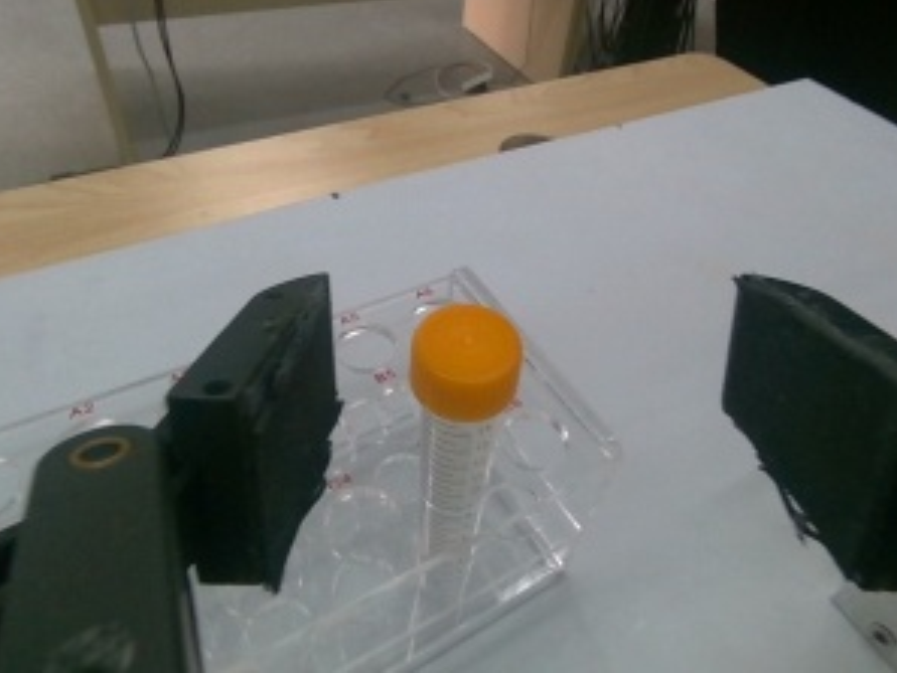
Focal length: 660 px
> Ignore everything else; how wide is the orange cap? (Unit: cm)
1.9cm
